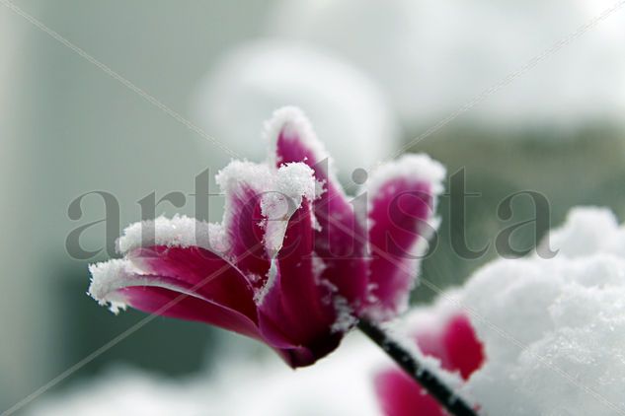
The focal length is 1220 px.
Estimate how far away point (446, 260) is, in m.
0.289
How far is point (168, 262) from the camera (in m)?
0.202
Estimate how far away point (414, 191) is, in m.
0.223
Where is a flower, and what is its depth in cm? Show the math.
Position in the image: (284, 249)
Endpoints: (89, 291), (432, 214)
Span in the image = √((432 − 89)² + (291 − 214)²) = 352 px
Real span ≈ 6.0 cm
Distance from the camera = focal length × real span / span in the image = 1220 × 6.0 / 352 = 20.8 cm
